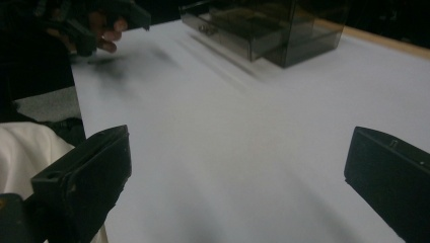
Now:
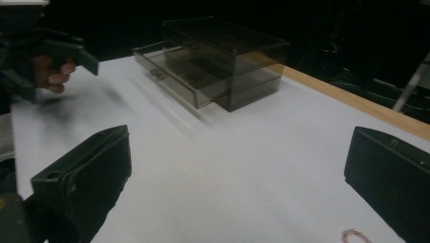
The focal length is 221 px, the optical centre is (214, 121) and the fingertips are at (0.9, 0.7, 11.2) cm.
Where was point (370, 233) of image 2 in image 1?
out of view
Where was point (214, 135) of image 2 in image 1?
[268, 90]
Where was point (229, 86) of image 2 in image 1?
[286, 38]
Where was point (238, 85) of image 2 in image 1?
[295, 38]
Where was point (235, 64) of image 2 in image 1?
[294, 11]
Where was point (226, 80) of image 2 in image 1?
[282, 33]
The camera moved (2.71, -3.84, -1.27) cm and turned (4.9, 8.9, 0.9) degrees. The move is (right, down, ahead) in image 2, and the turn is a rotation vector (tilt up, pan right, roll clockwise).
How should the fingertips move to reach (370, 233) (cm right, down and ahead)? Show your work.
Match in image 1: out of view, so can't triangulate
Estimated depth: about 22.0 cm
Right of the camera: about 15.7 cm
Down from the camera: about 11.3 cm
Offset = (right, down, depth) - fingertips = (15.7, 11.3, 22.0) - (0.9, 0.7, 11.2) = (14.8, 10.6, 10.8) cm
Would closing now pinch that exact spot? no
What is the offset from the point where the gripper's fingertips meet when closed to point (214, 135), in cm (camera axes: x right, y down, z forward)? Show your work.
Match in image 1: (268, 90)
Lens distortion: small
With the camera's turn undone = (268, 90) rotated by (-4.9, -8.9, -0.9) degrees = (232, 109)
Disparity in y = 109 - 135 = -26 px
Pixels from centre = 109 - 121 = -12 px
Depth = (focal length * move down - pixels from centre * move ahead) / disparity = (221 * (-3.84) - (-12) * (-1.27)) / (-26) = (-848.64 - 15.24) / (-26) = -863.88 / (-26) = 33.2 cm
Right of the camera = (x - centre x) * depth / focal length = (214 - 214) * 33.2 / 221 = 0.0 cm
Down from the camera = (y - centre y) * depth / focal length = (135 - 121) * 33.2 / 221 = 2.1 cm
Offset = (right, down, depth) - fingertips = (0.0, 2.1, 33.2) - (0.9, 0.7, 11.2) = (-0.9, 1.4, 22.0) cm
Would closing now pinch that exact spot? no
